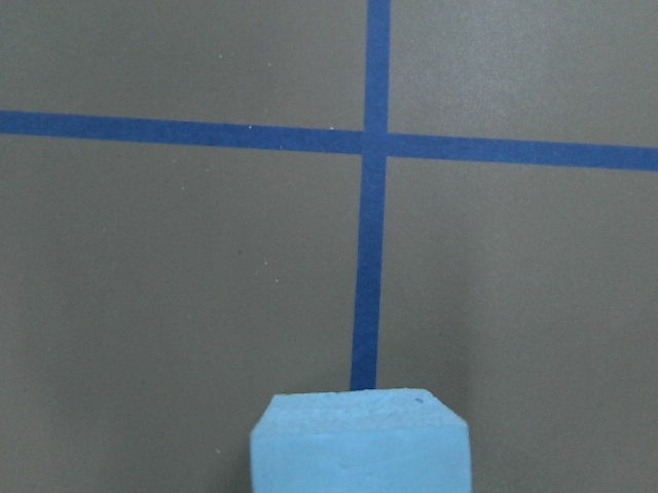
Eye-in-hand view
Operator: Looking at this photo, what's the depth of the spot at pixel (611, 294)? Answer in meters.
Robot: 0.189
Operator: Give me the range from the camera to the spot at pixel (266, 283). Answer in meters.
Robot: 0.189
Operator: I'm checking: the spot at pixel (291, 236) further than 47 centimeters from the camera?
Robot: Nope
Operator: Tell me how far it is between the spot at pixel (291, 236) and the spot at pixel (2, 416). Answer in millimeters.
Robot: 131
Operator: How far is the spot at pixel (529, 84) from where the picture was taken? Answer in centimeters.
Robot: 20.0
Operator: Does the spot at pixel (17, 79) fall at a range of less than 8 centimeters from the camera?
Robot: Nope
